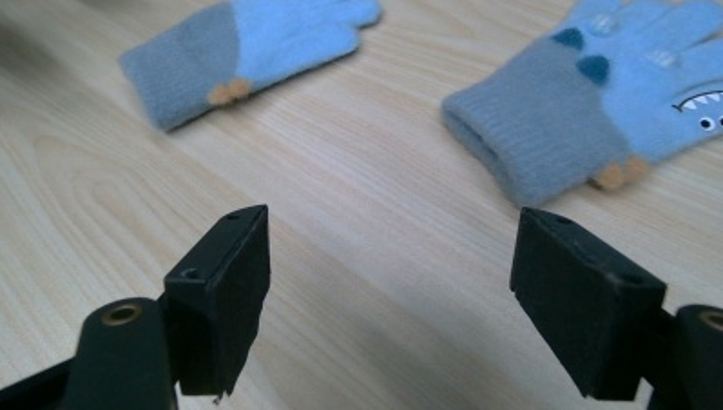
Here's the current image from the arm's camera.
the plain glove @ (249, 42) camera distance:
20 cm
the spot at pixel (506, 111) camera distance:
15 cm
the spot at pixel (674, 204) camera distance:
14 cm
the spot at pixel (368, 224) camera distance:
15 cm
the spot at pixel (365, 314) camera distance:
13 cm
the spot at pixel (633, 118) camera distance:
15 cm
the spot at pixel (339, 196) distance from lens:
16 cm
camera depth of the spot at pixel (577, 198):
15 cm
